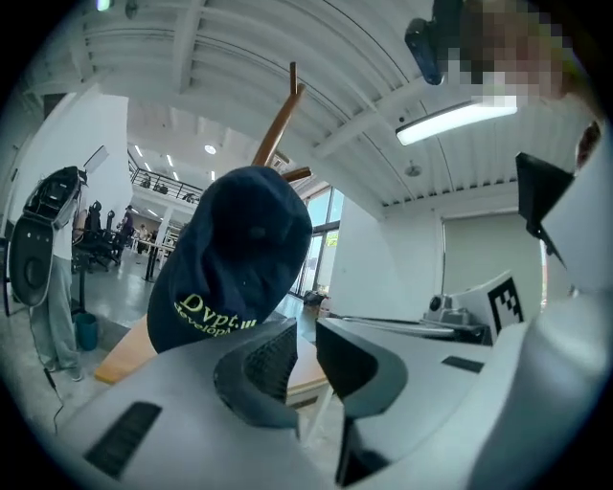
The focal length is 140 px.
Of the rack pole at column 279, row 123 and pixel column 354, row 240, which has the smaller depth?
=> the rack pole at column 279, row 123
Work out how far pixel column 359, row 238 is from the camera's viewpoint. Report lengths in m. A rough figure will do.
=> Around 3.4 m.
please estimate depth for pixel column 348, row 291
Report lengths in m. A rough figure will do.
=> Maybe 3.4 m.
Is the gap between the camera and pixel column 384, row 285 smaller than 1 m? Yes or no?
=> no
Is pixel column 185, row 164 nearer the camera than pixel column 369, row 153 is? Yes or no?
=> no
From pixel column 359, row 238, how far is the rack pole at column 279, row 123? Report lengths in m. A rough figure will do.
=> Close to 3.4 m.
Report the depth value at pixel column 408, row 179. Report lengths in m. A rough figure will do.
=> Looks like 1.9 m.
